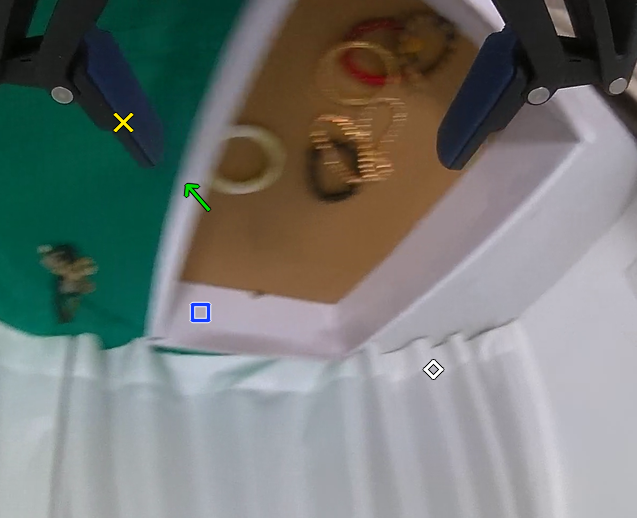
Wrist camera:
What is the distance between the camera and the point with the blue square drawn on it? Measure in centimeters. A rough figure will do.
44 cm.

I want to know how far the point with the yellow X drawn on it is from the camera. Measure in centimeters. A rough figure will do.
7 cm.

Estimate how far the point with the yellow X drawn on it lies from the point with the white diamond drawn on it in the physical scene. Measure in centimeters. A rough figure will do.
84 cm.

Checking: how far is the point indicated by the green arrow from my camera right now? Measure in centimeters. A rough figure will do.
23 cm.

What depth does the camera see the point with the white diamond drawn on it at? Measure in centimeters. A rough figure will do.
77 cm.

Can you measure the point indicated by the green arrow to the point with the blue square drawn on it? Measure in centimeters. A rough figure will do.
25 cm.

